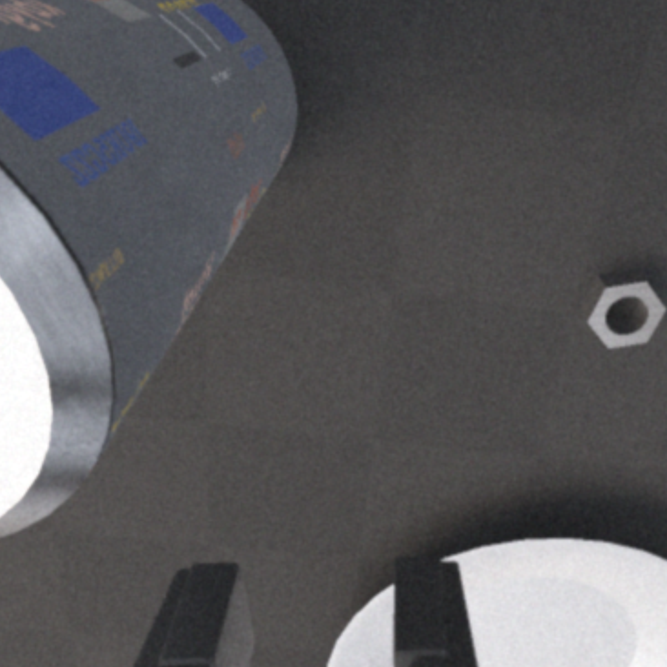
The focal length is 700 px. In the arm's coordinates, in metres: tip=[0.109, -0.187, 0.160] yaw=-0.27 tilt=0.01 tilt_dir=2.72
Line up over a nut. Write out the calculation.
Nut: pixel (631, 323)
Going straight down, the gripper lands at: (364, 294)
Gap right in the picture ≈ 0.079 m
Gap up in the picture ≈ -0.008 m
Picture right, in the arm's axes = (cos(yaw), sin(yaw)) = (cos(-0.27), sin(-0.27)) = (0.964, -0.267)
Picture up, in the arm's axes = (-sin(yaw), cos(yaw)) = (0.267, 0.964)
Move = gap right × picture right + gap up × picture up = 0.079 × (0.964, -0.267) + (-0.008) × (0.267, 0.964) = (0.074, -0.029) m
Target = tip + move = (0.109, -0.187) + (0.074, -0.029) = (0.183, -0.216) m
Length of the move = √(0.074² + (-0.029)²) = 0.079 m
Already lined up (within 0.02 m)? 0.079 ≥ 0.02, so no
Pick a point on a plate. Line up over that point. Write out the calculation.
Plate: pixel (562, 662)
Going straight down, the gripper lands at: (364, 294)
Gap right in the picture ≈ 0.072 m
Gap up in the picture ≈ -0.164 m
Picture right, in the arm's axes = (cos(yaw), sin(yaw)) = (cos(-0.27), sin(-0.27)) = (0.964, -0.267)
Picture up, in the arm's axes = (-sin(yaw), cos(yaw)) = (0.267, 0.964)
Move = gap right × picture right + gap up × picture up = 0.072 × (0.964, -0.267) + (-0.164) × (0.267, 0.964) = (0.026, -0.177) m
Target = tip + move = (0.109, -0.187) + (0.026, -0.177) = (0.135, -0.364) m
Length of the move = √(0.026² + (-0.177)²) = 0.179 m
Already lined up (within 0.02 m)? 0.179 ≥ 0.02, so no
